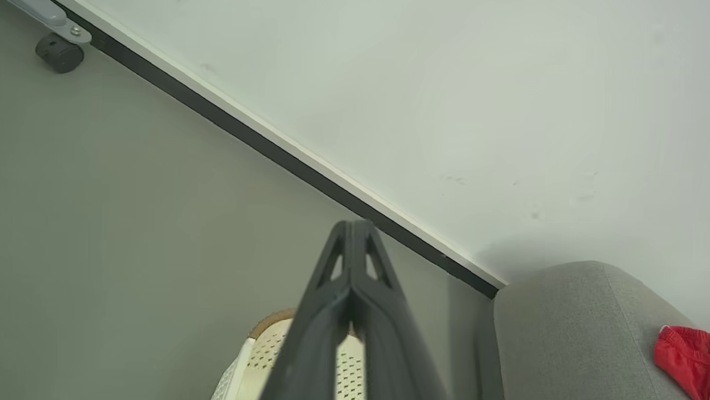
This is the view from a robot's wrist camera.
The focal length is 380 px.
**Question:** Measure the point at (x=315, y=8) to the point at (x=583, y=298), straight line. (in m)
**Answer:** roughly 0.638 m

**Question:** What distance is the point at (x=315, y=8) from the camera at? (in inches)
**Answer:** roughly 22.7 in

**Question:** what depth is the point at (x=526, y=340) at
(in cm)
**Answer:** roughly 63.6 cm

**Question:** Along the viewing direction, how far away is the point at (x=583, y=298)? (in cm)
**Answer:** roughly 61.1 cm

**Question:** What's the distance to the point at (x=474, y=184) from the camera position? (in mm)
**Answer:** roughly 731 mm

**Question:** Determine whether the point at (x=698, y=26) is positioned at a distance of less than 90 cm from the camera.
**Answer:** yes

